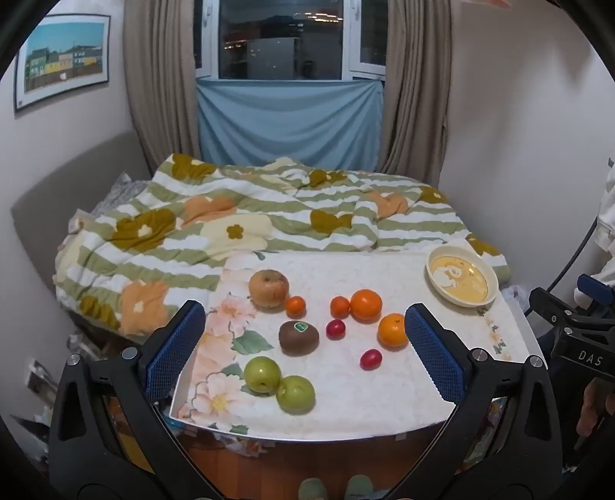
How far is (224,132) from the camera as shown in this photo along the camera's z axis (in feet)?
4.950

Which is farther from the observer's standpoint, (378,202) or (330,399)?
(378,202)

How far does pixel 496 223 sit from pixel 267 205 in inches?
44.14

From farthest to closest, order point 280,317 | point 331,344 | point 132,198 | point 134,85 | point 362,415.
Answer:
point 134,85
point 132,198
point 280,317
point 331,344
point 362,415

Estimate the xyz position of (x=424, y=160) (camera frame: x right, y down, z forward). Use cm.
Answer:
(84.6, -53.2, 148.2)

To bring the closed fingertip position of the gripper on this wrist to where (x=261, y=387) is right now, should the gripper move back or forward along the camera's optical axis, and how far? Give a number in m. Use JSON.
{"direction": "forward", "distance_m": 0.141}

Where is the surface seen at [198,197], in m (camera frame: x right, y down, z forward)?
(-0.479, -0.173, 0.979)

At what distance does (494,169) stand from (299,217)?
1003 millimetres

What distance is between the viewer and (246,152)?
160.4 centimetres

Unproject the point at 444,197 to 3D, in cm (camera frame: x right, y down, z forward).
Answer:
(83.8, -23.2, 123.7)

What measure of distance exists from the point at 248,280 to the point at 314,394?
27.4cm

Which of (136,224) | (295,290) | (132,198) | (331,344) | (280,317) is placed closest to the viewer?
(331,344)

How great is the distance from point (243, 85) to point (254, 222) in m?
1.063

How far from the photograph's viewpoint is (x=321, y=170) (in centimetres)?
141.1

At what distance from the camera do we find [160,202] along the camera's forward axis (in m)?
0.982

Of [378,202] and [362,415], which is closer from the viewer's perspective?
[362,415]

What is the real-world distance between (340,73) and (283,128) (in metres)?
0.562

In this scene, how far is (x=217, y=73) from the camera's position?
1.263 m

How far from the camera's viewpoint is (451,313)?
398 mm

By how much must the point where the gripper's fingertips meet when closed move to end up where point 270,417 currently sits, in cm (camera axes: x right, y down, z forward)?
(-4.8, 22.0, 12.7)

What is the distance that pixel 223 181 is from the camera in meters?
1.020

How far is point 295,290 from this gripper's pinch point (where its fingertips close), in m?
0.336

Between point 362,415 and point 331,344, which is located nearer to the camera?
point 362,415

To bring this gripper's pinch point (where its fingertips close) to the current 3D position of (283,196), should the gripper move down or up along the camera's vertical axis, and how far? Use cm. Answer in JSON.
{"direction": "up", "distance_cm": 21.6}

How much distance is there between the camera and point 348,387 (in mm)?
298

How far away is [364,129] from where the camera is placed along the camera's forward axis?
5.033 ft

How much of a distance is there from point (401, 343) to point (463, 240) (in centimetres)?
41.8
